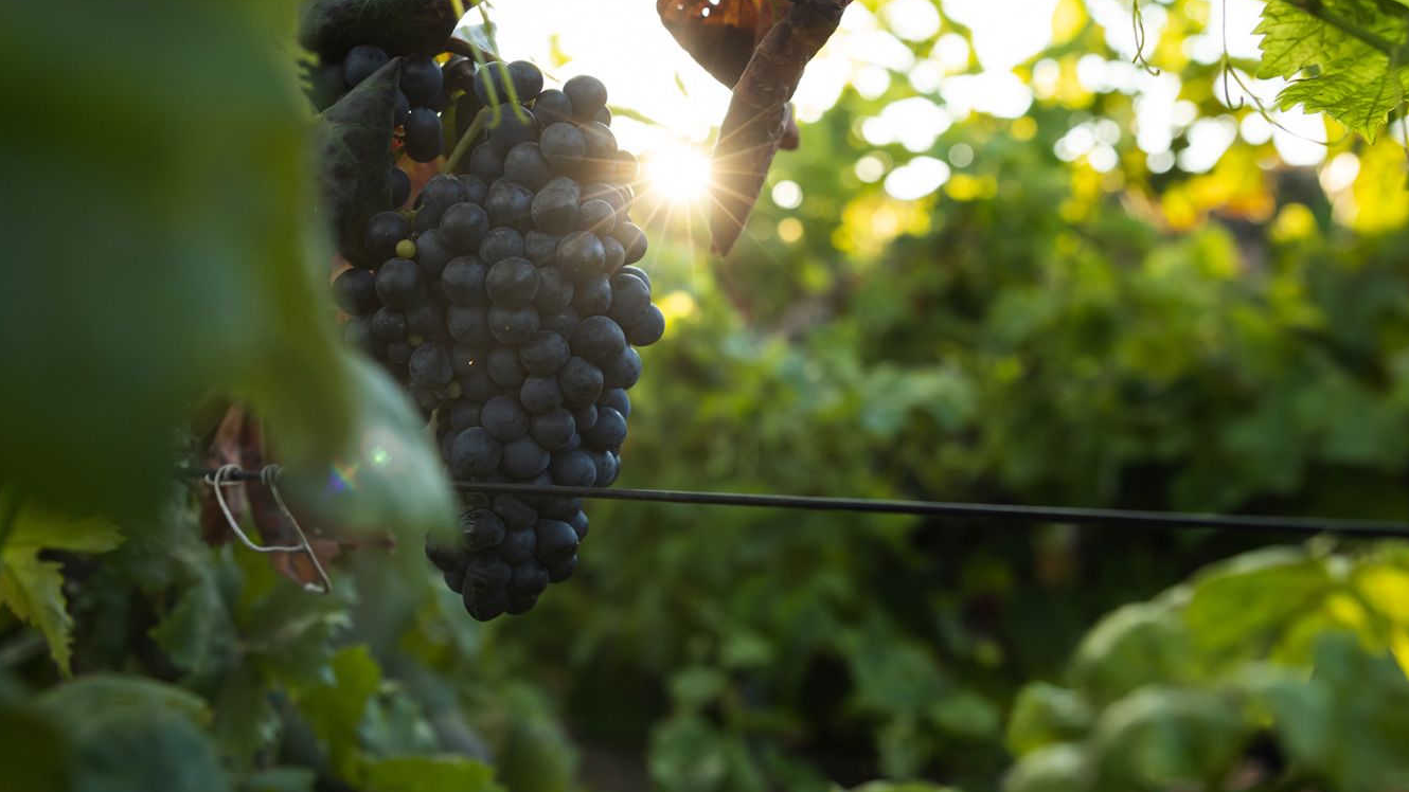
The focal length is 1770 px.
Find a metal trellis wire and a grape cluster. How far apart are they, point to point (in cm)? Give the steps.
Metal trellis wire: pixel (925, 507), depth ≈ 51.9 cm
Grape cluster: pixel (514, 320), depth ≈ 53.3 cm
Gap across the image ≈ 13.2 cm
Depth gap = 53.3 − 51.9 = 1.4 cm
Straight-line distance = √(gap across the image² + depth gap²) = √(13.2² + 1.4²) = 13.3 cm
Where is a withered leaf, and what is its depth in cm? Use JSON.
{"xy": [737, 27], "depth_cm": 61.1}
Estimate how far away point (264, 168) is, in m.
0.27
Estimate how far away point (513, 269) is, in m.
0.53
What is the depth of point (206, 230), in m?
0.26
